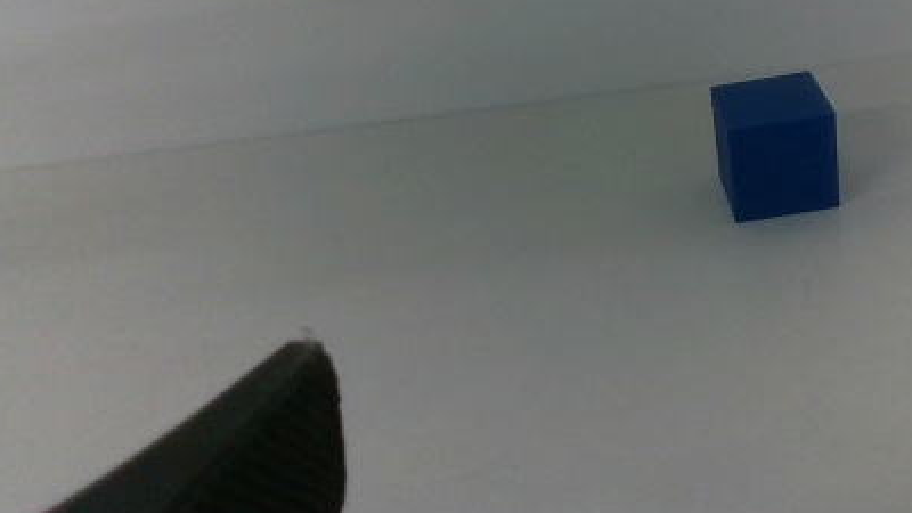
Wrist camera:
fingertip advance needed to reach the blue cube at (774,144):
13.4 inches
the blue cube at (774,144) side-to-side offset from the jaws:
2.8 inches to the right
